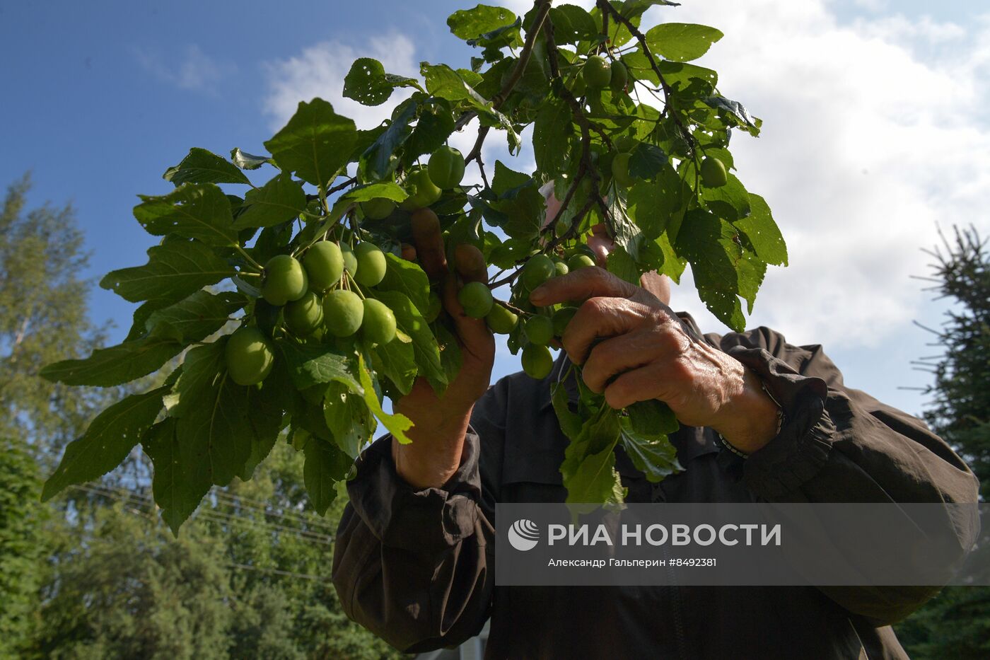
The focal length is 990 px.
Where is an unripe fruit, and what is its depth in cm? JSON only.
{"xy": [249, 356], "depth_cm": 56.5}
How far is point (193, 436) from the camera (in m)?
0.585
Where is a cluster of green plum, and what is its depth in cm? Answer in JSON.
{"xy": [315, 302], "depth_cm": 59.0}
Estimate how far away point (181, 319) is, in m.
0.574
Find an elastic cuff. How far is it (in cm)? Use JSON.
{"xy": [795, 431], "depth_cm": 85.5}
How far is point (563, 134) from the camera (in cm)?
78.7
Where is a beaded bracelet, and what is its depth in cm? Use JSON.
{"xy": [775, 434], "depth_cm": 87.9}
